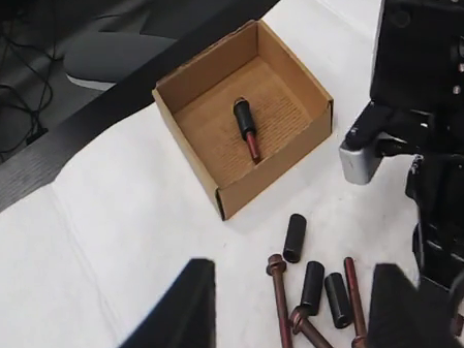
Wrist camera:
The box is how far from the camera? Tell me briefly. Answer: Measured from the camera, the box is 461 millimetres away.
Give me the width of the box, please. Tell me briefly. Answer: In reality, the box is 146 millimetres wide.
